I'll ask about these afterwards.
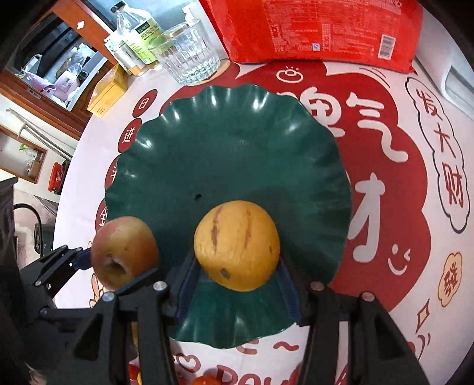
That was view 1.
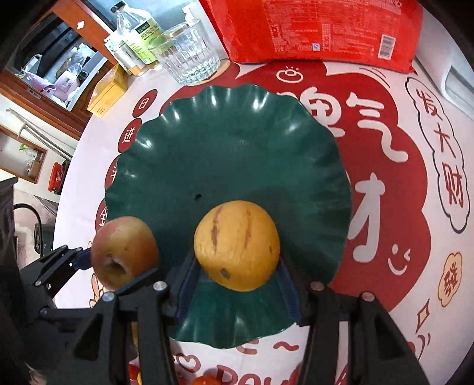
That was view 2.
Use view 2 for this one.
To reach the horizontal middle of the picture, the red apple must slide right.
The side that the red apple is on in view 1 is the left.
